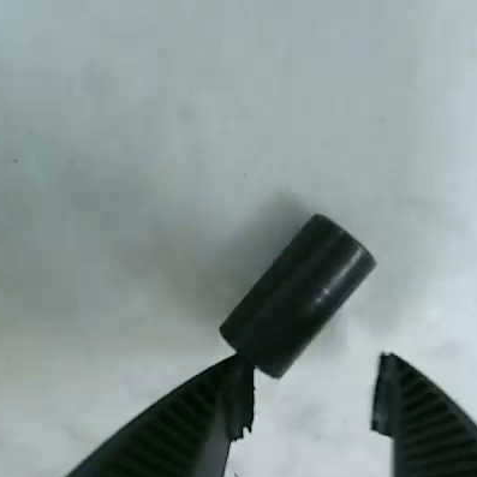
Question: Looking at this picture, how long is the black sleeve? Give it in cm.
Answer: 3.4

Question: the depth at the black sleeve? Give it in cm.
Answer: 11.2

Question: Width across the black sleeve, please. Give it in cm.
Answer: 1.7

